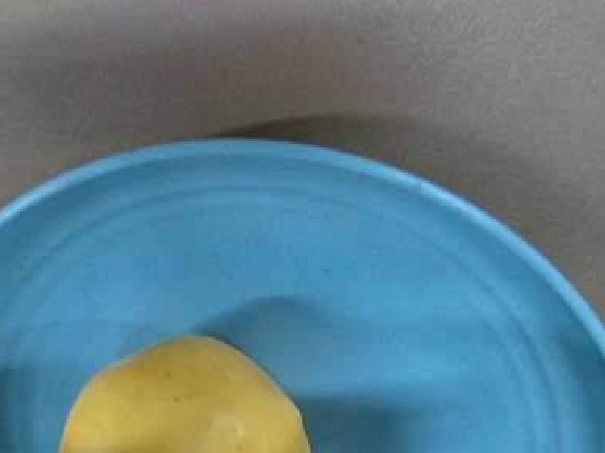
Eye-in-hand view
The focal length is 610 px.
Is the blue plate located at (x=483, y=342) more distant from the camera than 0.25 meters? no
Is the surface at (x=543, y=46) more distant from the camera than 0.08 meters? yes
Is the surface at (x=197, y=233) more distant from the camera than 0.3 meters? no
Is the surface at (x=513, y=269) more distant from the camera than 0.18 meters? no
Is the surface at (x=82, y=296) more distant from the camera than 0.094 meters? yes
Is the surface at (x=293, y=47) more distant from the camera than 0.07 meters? yes
